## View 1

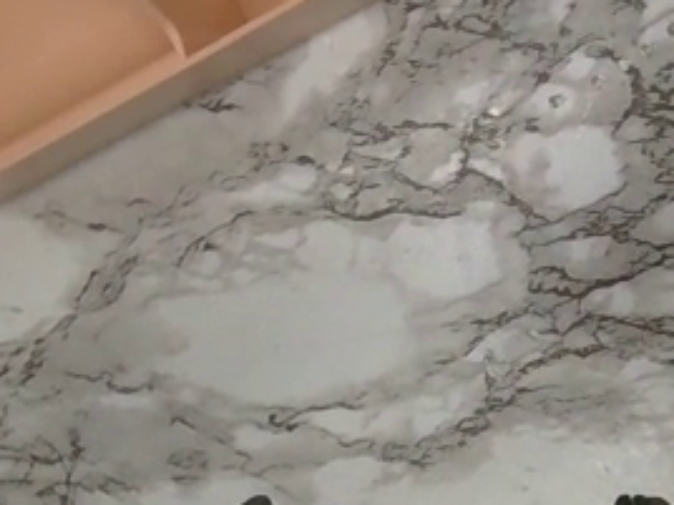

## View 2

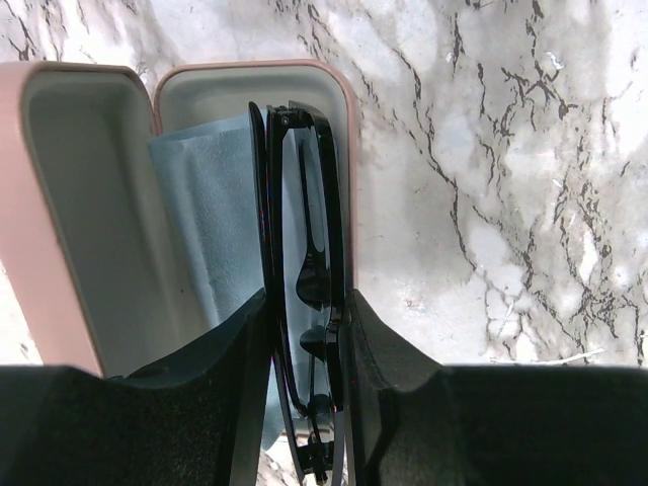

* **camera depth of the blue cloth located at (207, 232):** 151mm
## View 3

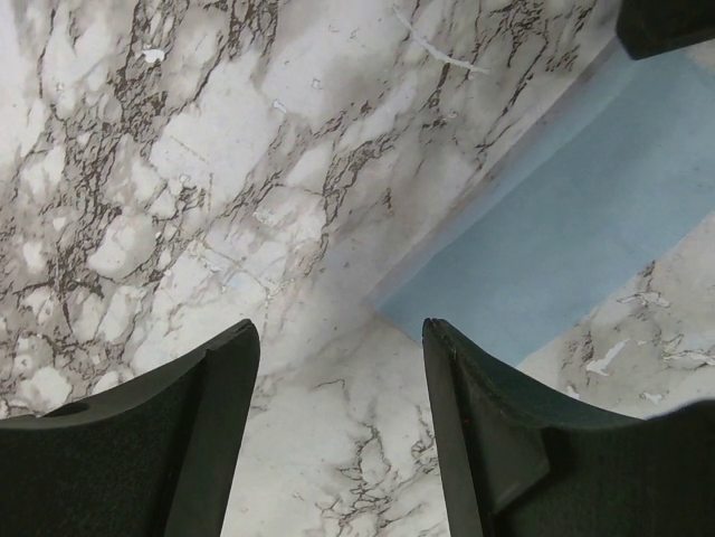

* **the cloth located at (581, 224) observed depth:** 169mm
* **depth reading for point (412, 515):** 211mm
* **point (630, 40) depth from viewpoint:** 128mm
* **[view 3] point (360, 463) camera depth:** 209mm
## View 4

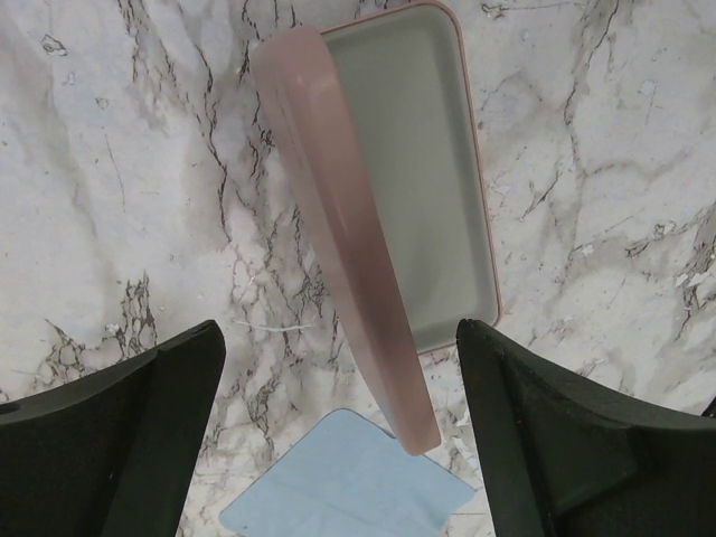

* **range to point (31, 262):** 208mm
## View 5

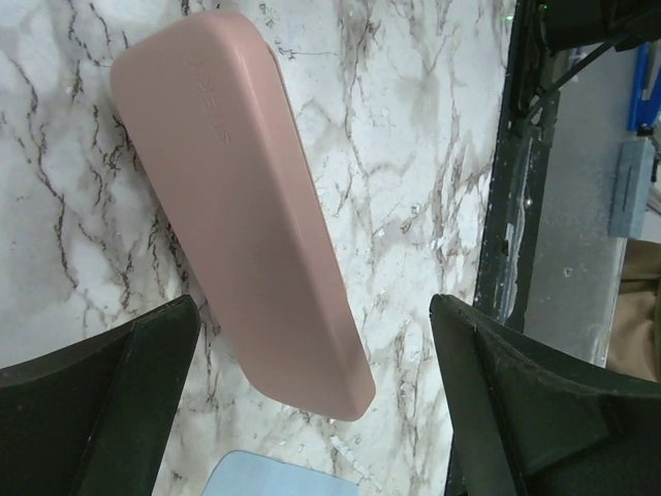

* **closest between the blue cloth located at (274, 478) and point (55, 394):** point (55, 394)
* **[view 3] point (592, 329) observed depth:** 178mm
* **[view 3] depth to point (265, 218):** 187mm
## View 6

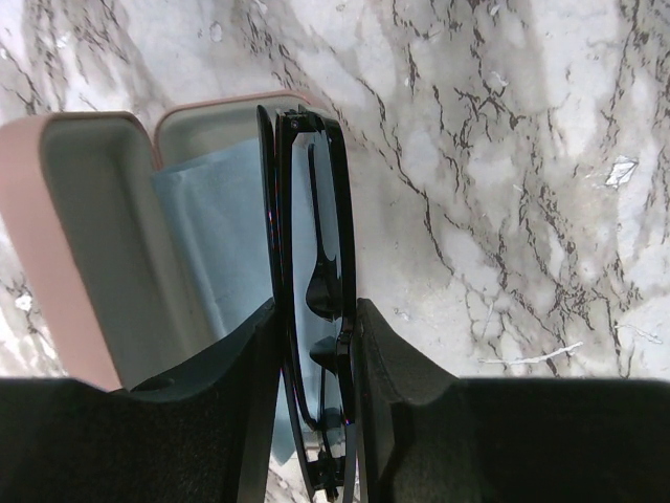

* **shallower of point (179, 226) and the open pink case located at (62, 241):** the open pink case located at (62, 241)
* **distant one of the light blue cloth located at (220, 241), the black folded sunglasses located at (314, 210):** the light blue cloth
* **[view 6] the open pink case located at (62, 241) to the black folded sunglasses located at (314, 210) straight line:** 67mm
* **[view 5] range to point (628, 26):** 337mm
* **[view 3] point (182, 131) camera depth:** 184mm
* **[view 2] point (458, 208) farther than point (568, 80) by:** 23mm
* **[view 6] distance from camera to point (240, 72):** 155mm
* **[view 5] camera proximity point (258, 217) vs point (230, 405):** point (258, 217)
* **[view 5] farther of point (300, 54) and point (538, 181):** point (538, 181)
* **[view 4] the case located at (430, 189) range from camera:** 214mm
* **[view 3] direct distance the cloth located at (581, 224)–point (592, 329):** 44mm
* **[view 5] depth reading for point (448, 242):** 353mm
